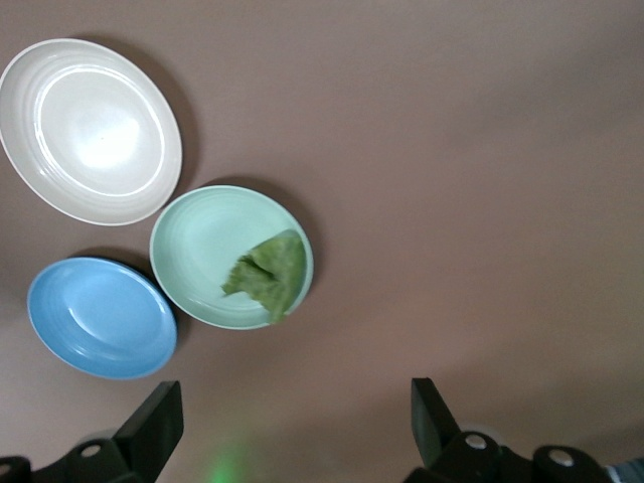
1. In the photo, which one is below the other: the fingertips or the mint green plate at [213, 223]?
The fingertips appear below the mint green plate at [213, 223] in the photo.
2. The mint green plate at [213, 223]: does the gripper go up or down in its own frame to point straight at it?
In gripper coordinates, pointing straight at the mint green plate at [213, 223] requires the gripper to move up.
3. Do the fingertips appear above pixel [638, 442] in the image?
Yes.
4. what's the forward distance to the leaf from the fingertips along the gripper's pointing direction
32.3 centimetres from the fingertips.
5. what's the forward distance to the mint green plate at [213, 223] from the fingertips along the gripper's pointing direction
32.1 centimetres from the fingertips.
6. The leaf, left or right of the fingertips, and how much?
From here, 5.5 centimetres to the left.
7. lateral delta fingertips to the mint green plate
For the mint green plate: 12.2 centimetres to the left.
